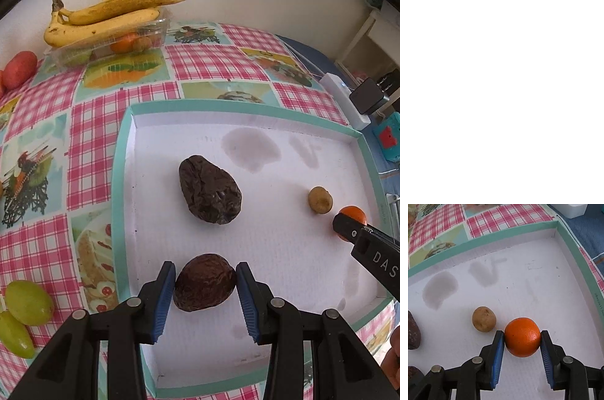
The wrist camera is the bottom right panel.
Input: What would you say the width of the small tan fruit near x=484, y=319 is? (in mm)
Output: approx. 26 mm
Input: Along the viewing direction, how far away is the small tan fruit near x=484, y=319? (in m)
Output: approx. 0.126 m
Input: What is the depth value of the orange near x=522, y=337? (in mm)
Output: approx. 106 mm
